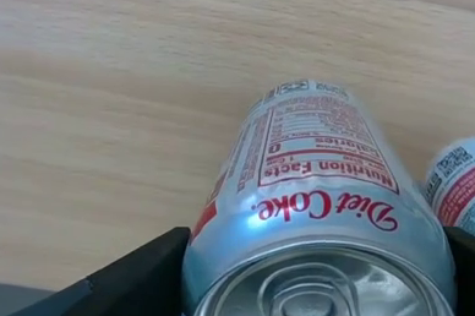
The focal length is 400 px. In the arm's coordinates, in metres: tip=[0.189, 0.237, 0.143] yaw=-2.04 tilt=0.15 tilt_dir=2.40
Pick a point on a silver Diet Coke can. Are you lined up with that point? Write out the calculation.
Silver Diet Coke can: at (316, 287)
Spot straight below the gripper: (320, 250)
Offset right in the image ≈ -0.003 m
Offset up in the image ≈ 0.013 m (as if seen from straight overhead; perspective puts the point's pixel below the landing spot)
Image right, in the arm's axes = (cos(yaw), sin(yaw)) = (cos(-2.04), sin(-2.04)) = (-0.452, -0.892)
Image up, in the arm's axes = (-sin(yaw), cos(yaw)) = (0.892, -0.452)
Move = offset right × image right + offset up × image up = -0.003 × (-0.452, -0.892) + 0.013 × (0.892, -0.452) = (0.013, -0.003) m
Target = tip + move = (0.189, 0.237) + (0.013, -0.003) = (0.202, 0.234) m
Distance to move = √(0.013² + (-0.003)²) = 0.013 m
Lined up (within 0.02 m)? 0.013 < 0.02, so yes
